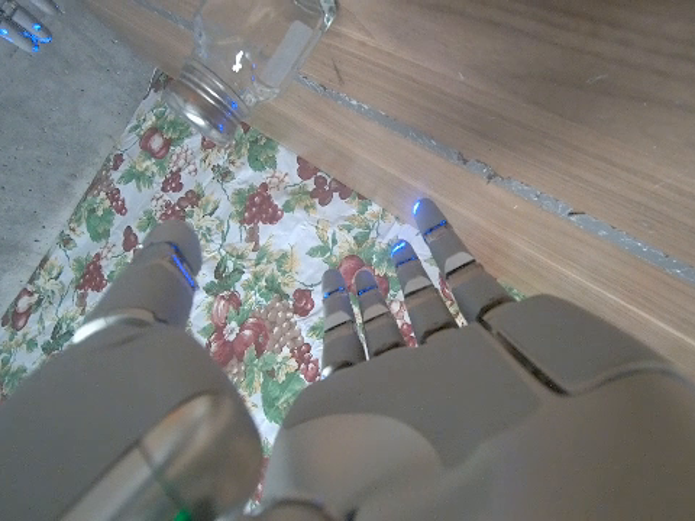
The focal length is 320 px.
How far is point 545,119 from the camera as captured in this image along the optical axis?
15.0 centimetres

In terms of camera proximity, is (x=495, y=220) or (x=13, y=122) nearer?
(x=495, y=220)

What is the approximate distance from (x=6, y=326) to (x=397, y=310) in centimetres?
92.0

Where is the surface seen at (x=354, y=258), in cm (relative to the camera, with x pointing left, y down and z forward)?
(-1.4, -0.3, 53.4)

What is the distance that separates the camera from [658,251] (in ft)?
0.560

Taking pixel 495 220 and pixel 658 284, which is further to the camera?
pixel 495 220

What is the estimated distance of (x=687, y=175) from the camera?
0.401ft

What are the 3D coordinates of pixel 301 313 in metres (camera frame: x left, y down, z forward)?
(0.071, 0.080, 0.540)

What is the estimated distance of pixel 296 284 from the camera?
0.560 meters

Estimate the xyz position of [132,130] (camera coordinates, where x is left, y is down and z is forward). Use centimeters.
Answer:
(51.1, -28.6, 85.0)

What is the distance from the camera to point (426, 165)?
0.285 metres

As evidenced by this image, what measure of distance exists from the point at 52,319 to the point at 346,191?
0.699 m

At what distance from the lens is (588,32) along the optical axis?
10.6cm

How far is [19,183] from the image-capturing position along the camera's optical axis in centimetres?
82.0

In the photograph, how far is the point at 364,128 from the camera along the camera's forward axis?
307 millimetres

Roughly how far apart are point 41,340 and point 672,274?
1.041 metres

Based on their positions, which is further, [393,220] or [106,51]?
[106,51]

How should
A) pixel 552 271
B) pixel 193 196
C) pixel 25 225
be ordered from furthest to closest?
pixel 25 225
pixel 193 196
pixel 552 271

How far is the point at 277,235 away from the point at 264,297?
0.104 meters

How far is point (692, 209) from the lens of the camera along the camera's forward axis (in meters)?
0.133

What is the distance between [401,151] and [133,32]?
63.4cm

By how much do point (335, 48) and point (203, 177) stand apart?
0.554m

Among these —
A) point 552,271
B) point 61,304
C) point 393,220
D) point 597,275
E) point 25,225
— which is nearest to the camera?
point 597,275
